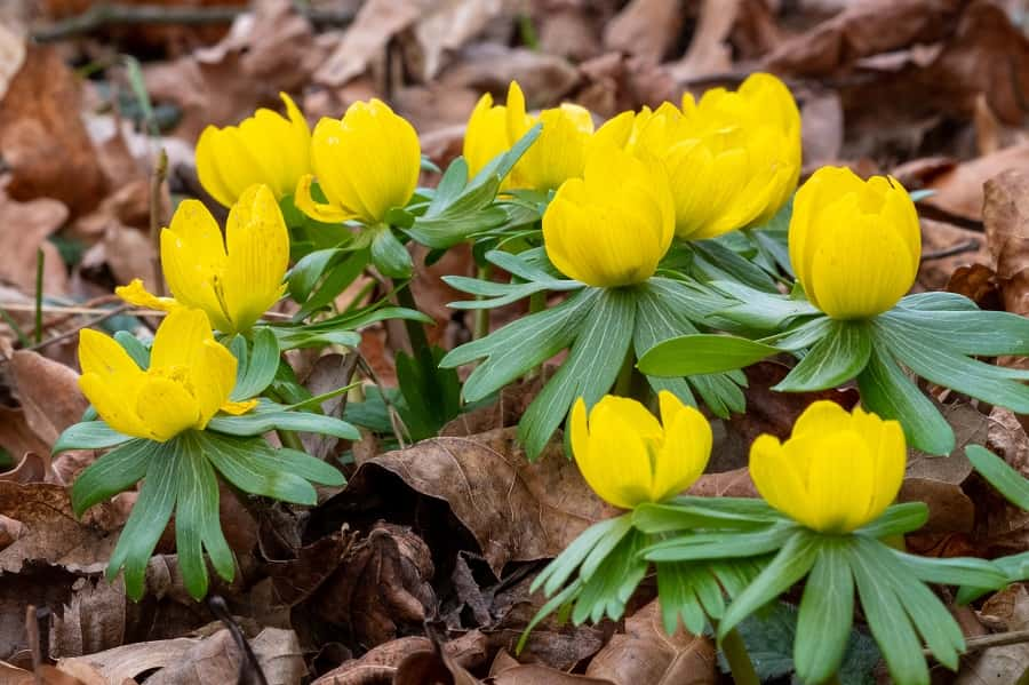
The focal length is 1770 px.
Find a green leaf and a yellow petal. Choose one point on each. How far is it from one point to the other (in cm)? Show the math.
Green leaf: at (582, 367), depth ≈ 32.3 cm
Yellow petal: at (254, 256), depth ≈ 33.9 cm
Offset in the image plane ≈ 6.6 cm
Depth offset = 33.9 − 32.3 = 1.6 cm
Straight-line distance = √(offset in the image plane² + depth offset²) = √(6.6² + 1.6²) = 6.8 cm
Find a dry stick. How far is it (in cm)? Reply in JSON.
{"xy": [157, 218], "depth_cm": 46.4}
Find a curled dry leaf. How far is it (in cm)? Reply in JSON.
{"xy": [495, 493], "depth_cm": 36.4}
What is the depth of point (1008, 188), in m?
0.43
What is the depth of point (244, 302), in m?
0.34
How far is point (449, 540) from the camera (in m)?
0.37
